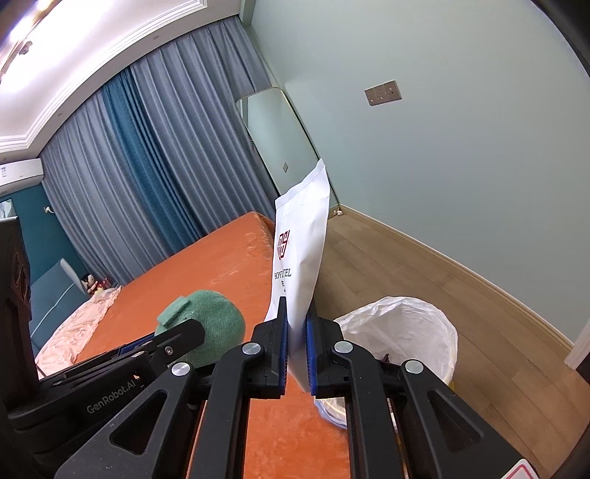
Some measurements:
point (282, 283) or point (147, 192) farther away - Point (147, 192).
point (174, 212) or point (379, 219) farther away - Point (174, 212).
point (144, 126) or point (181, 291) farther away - Point (144, 126).
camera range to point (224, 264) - 1.04m.
